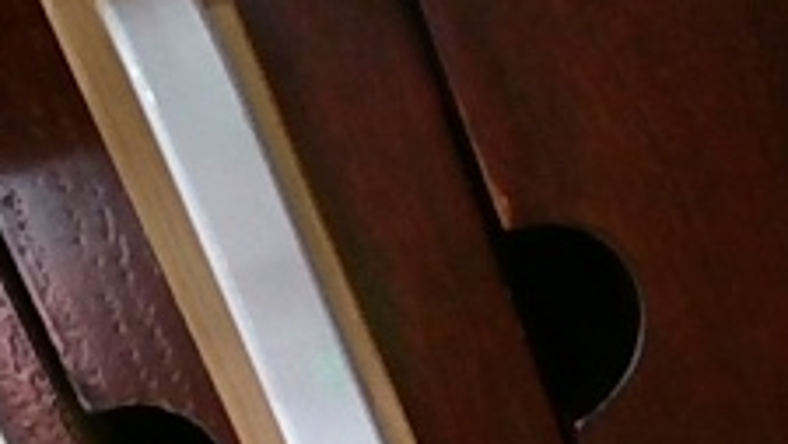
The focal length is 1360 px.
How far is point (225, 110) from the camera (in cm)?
19.9
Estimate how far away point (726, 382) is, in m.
0.257
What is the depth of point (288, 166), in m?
0.212
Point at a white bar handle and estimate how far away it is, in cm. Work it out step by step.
Position in the image: (306, 354)
Edge pixels: (274, 420), (358, 385)
Size in the image = √((358 − 274)² + (420 − 385)²) = 91 px
Real size ≈ 1.4 cm
Depth = focal length × real size ÷ size in the image = 1360 × 1.4 ÷ 91 = 20.9 cm
